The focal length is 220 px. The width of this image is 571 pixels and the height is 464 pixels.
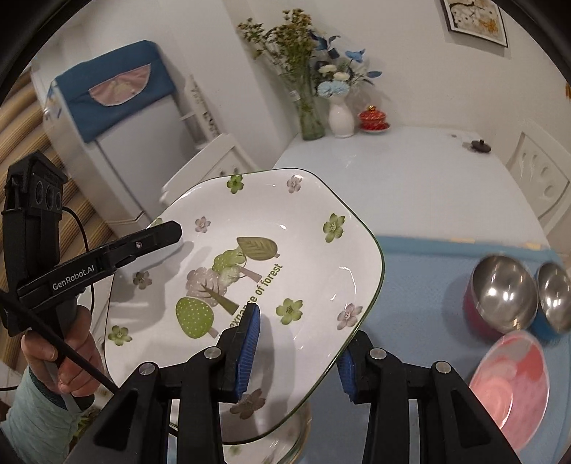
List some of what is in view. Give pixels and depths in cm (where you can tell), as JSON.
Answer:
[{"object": "blue mat", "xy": [425, 286], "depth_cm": 26.7}, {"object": "blue-sided steel bowl", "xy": [556, 297]}, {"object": "white plate", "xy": [251, 257], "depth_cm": 16.0}, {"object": "pink plate", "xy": [513, 388]}, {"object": "red-sided steel bowl", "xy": [502, 297]}, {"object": "table", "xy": [407, 185], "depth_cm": 44.8}]

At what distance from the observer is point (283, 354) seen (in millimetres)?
105

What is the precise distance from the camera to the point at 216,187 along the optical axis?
0.19 meters

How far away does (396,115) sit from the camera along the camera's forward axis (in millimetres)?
668

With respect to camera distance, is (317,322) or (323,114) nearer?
(317,322)

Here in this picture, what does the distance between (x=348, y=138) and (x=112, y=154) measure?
888 mm

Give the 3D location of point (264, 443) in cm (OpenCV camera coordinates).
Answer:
(-2.3, 21.3, 15.0)

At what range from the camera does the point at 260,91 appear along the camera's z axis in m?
0.62

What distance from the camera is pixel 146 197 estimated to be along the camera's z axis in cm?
81.1

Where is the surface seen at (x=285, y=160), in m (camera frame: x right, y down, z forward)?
(-0.001, -0.235, 0.705)

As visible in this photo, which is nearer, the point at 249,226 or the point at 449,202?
the point at 249,226

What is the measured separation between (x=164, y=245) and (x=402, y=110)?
2.775 feet

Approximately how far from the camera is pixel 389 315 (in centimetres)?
26.0

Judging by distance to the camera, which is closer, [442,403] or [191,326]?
[442,403]

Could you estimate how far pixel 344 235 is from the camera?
132mm

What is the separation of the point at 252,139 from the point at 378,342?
2.468 feet

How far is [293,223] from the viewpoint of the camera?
162 mm

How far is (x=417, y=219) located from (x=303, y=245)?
325mm
